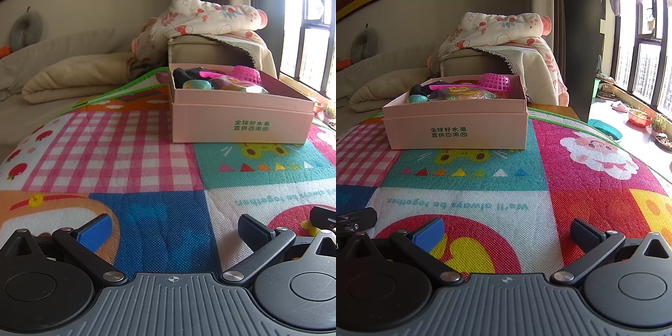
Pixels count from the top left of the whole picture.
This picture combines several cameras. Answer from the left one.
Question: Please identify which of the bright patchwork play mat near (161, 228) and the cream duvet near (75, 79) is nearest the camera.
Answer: The bright patchwork play mat.

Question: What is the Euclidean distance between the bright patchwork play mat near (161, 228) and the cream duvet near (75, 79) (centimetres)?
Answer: 63.0 cm.

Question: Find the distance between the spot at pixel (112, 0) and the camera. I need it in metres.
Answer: 0.886 m.

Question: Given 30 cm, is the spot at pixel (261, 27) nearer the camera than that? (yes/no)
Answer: No.

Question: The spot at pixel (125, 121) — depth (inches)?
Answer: 12.0 in.

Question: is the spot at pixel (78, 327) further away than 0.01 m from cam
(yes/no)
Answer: Yes.

